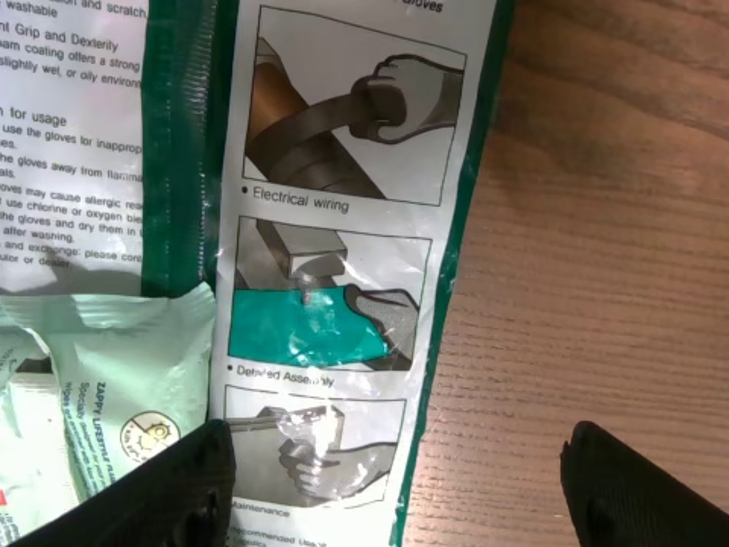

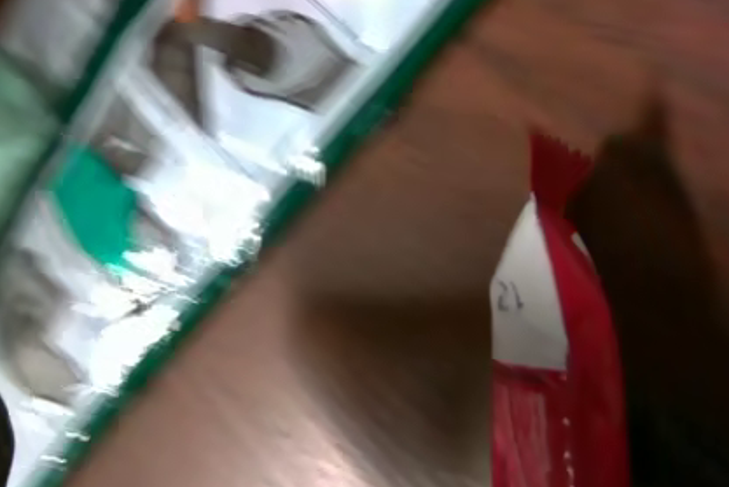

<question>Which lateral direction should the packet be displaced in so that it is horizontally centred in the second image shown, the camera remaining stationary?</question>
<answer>Left</answer>
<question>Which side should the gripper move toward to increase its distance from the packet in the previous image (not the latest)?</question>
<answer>Right</answer>
